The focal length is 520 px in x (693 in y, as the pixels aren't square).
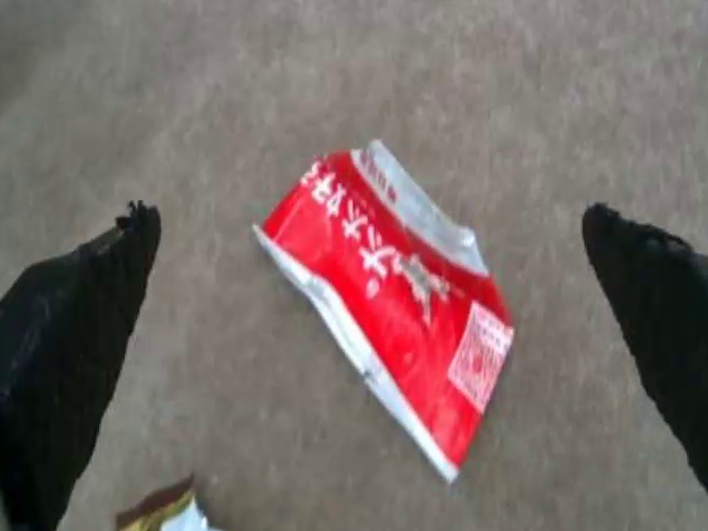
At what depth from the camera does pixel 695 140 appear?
0.361m

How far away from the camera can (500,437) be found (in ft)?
0.972

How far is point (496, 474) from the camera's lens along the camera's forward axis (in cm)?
29.0

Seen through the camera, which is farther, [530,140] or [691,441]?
[530,140]

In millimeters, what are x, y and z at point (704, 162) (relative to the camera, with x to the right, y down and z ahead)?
(235, -52, 355)

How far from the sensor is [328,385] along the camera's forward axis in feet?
1.015

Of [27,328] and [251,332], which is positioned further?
[251,332]

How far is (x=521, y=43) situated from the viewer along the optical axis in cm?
39.9

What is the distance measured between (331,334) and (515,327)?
11.1 centimetres

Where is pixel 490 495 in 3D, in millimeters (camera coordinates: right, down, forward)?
(72, 92, 286)

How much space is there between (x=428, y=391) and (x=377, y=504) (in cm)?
5.4

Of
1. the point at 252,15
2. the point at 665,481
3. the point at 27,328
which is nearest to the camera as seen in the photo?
the point at 27,328

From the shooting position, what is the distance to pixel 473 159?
0.363 meters

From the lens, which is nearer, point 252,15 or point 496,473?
point 496,473

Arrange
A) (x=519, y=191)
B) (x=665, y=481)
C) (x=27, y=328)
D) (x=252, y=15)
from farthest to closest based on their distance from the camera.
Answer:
(x=252, y=15)
(x=519, y=191)
(x=665, y=481)
(x=27, y=328)

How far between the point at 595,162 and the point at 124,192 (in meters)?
0.331

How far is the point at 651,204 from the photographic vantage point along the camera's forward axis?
0.345m

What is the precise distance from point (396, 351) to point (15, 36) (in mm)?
387

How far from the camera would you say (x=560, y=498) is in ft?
0.933

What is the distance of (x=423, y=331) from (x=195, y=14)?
286mm

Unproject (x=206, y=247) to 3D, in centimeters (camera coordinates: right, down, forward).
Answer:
(-10.0, -0.9, 34.5)

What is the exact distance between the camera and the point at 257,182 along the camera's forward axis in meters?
0.362

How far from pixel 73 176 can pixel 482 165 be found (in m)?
0.296
